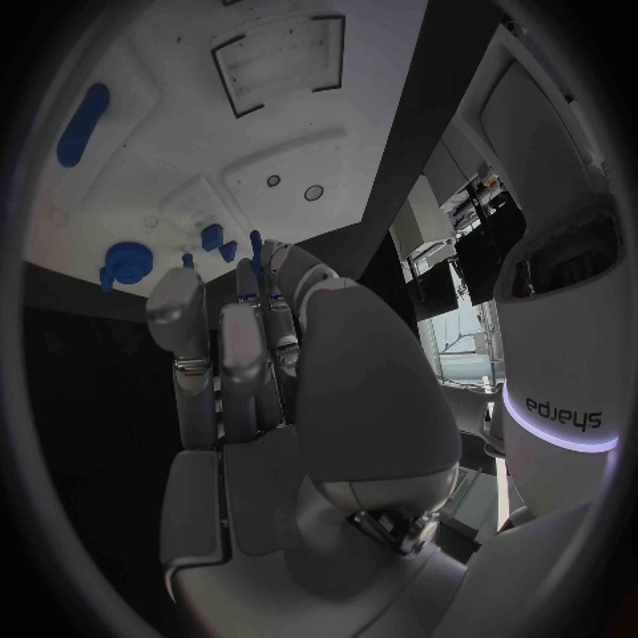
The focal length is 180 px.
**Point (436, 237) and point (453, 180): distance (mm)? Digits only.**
688

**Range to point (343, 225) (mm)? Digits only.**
283

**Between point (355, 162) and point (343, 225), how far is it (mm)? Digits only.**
120

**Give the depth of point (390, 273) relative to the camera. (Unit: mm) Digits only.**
1479

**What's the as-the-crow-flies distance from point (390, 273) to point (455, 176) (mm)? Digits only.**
864

